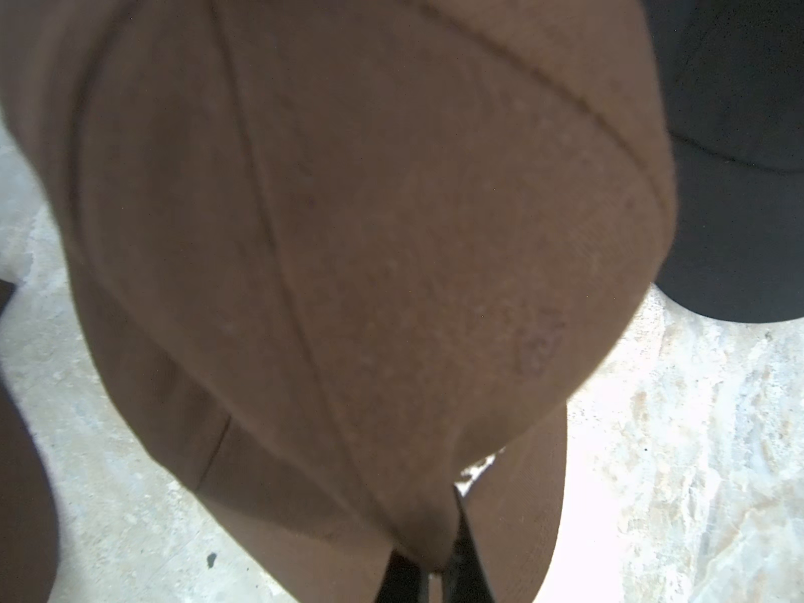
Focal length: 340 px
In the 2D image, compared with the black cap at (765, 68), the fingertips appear lower.
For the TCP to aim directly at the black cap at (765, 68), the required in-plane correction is 15.9 centimeters to the right and 11.1 centimeters up.
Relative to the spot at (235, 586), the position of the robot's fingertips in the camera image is higher.
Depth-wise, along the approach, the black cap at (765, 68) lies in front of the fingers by 13.1 centimeters.
